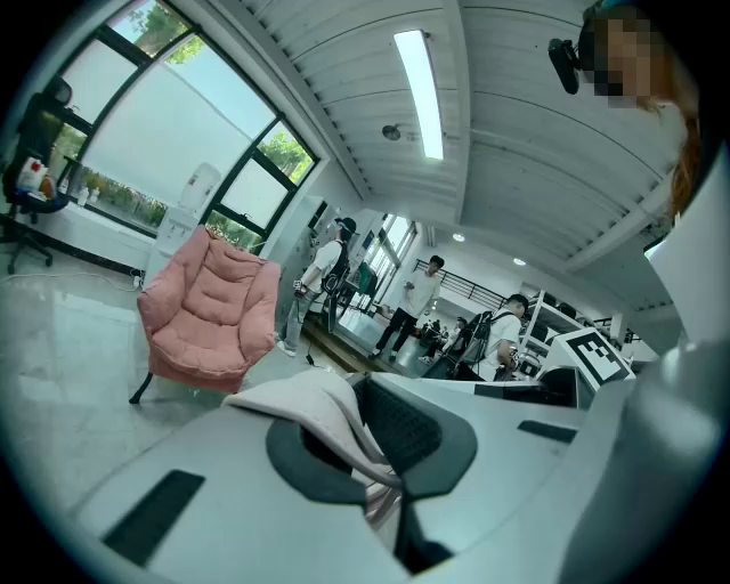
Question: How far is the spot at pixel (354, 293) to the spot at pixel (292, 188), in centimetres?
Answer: Roughly 289.3 cm

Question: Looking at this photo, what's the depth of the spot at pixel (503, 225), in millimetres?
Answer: Roughly 2165 mm

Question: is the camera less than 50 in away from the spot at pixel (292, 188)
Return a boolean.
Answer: False

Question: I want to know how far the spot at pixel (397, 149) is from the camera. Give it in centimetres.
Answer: Roughly 202.7 cm

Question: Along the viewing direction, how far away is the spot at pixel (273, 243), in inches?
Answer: Roughly 92.6 in

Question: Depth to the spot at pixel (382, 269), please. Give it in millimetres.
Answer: Roughly 5211 mm

